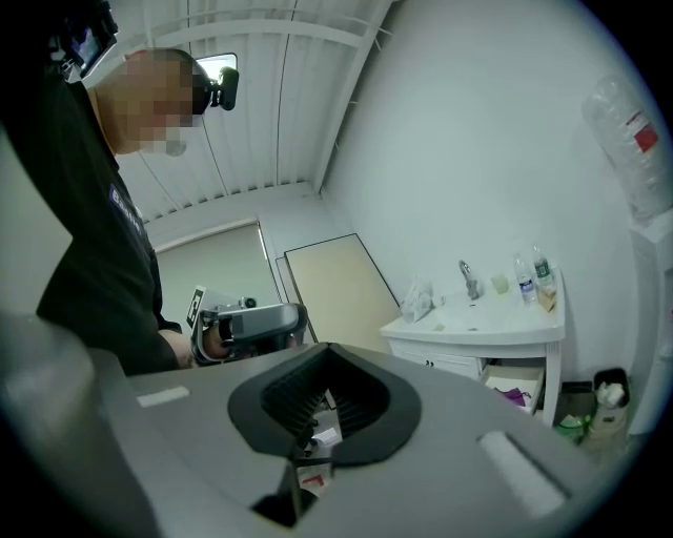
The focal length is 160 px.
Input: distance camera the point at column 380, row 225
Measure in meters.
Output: 1.55
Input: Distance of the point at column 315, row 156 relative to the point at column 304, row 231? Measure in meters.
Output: 1.09
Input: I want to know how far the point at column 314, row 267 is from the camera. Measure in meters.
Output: 1.67
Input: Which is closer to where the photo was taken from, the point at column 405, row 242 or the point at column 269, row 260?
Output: point at column 405, row 242
